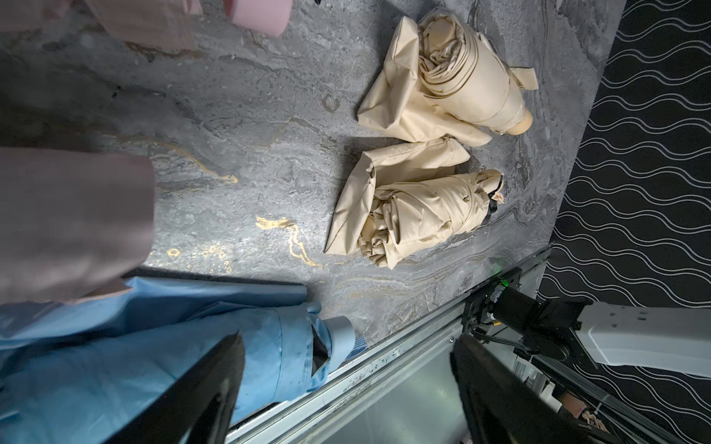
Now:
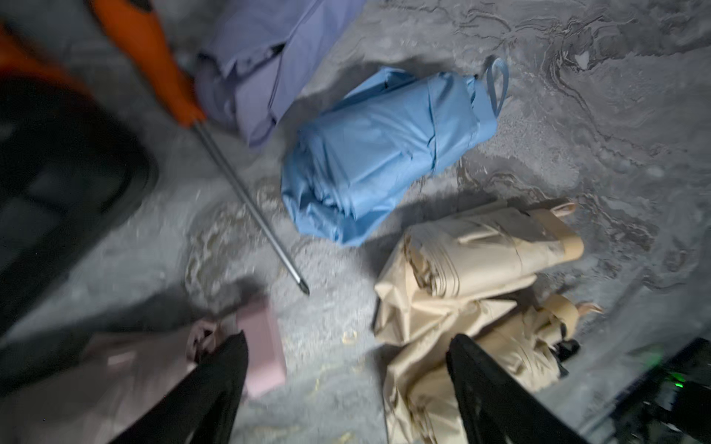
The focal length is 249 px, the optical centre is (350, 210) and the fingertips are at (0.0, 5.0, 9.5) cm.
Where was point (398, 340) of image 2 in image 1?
[384, 125]
